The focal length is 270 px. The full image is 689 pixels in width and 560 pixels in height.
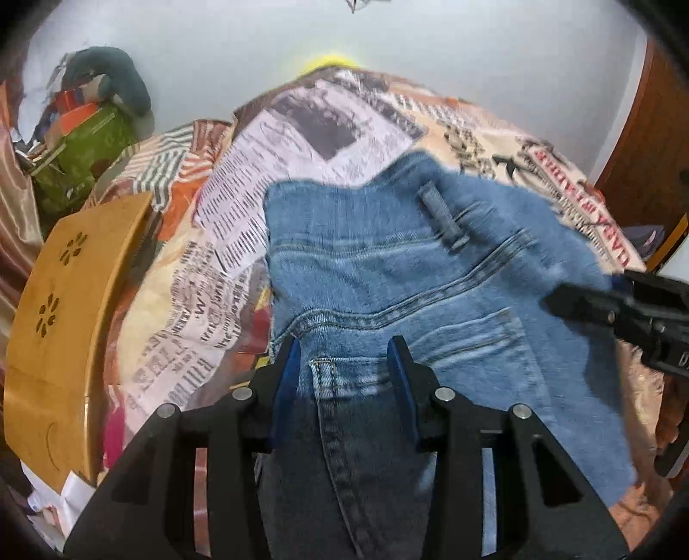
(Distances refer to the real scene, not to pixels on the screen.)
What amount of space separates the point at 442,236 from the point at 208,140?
60.5 cm

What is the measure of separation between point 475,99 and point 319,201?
4.553ft

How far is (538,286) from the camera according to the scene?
12.5 centimetres

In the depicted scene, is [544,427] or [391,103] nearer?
[544,427]

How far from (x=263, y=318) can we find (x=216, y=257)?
0.08 m

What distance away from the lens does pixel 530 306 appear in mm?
125

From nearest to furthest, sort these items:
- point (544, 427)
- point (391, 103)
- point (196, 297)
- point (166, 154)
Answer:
point (544, 427) → point (196, 297) → point (391, 103) → point (166, 154)

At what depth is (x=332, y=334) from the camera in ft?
0.40

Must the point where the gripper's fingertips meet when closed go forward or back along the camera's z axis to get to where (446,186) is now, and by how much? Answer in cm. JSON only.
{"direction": "forward", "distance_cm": 3.0}

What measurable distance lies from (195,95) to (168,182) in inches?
32.04

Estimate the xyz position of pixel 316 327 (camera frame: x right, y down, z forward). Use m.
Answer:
(-0.014, 0.023, 0.121)

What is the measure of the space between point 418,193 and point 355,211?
0.151ft

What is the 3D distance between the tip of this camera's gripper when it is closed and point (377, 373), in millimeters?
24

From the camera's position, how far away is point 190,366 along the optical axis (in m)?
0.18

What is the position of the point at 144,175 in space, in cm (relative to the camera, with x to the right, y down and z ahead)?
(-45.6, -23.3, 43.3)

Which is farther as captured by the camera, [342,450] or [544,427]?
[342,450]

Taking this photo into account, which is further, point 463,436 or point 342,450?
point 342,450

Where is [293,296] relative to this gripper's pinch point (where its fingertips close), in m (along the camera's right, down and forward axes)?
(-0.026, -0.026, 0.001)

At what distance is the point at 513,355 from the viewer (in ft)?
0.36

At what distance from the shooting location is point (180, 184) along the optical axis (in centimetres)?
45.5

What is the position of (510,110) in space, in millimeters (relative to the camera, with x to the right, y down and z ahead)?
(919, -936, 1045)

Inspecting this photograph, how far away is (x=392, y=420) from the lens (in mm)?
100

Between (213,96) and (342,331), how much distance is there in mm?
1290

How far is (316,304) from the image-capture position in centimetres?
12.9

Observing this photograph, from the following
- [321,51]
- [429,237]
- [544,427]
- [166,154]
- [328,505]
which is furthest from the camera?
[321,51]

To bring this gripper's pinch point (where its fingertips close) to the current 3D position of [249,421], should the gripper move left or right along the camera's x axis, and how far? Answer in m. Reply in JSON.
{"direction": "left", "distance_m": 0.028}

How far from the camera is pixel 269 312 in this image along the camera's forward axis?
0.714 feet
